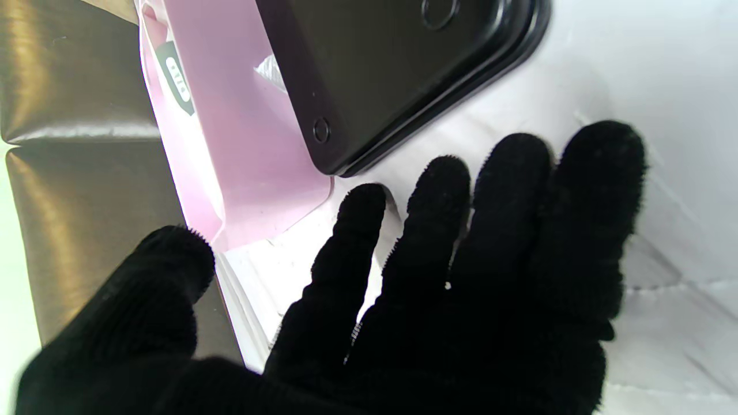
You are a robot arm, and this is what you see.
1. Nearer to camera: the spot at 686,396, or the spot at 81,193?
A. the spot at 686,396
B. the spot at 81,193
A. the spot at 686,396
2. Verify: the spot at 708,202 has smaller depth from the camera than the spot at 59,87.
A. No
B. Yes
B. Yes
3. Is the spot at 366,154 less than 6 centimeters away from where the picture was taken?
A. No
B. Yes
A. No
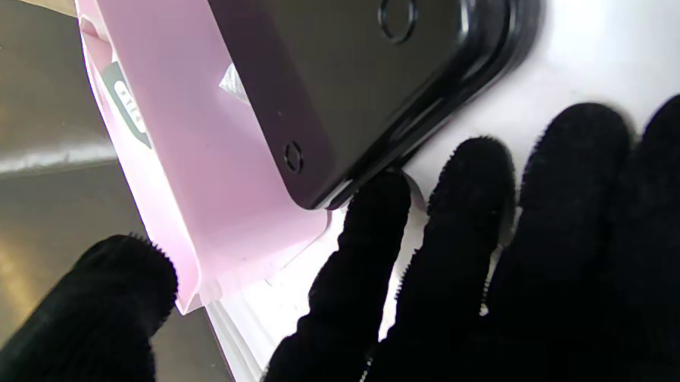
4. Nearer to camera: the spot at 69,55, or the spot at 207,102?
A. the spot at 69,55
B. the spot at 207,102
B. the spot at 207,102
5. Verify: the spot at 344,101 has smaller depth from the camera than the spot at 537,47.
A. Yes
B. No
B. No
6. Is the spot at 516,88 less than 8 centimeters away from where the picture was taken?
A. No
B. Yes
A. No
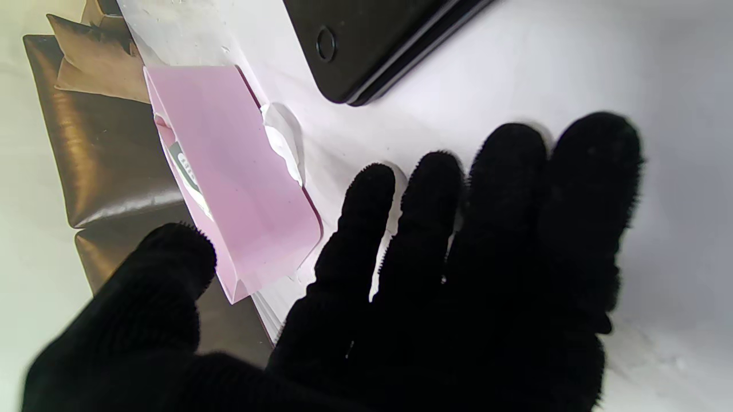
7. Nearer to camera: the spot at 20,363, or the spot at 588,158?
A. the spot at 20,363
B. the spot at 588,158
B. the spot at 588,158
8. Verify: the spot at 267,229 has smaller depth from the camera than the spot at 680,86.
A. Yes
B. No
B. No
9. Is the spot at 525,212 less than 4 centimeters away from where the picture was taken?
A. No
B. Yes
A. No
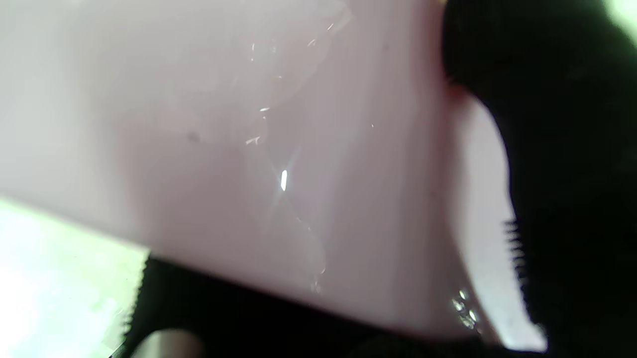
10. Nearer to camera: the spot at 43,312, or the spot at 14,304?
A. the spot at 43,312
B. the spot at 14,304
B. the spot at 14,304
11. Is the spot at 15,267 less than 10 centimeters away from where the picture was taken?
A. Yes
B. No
B. No
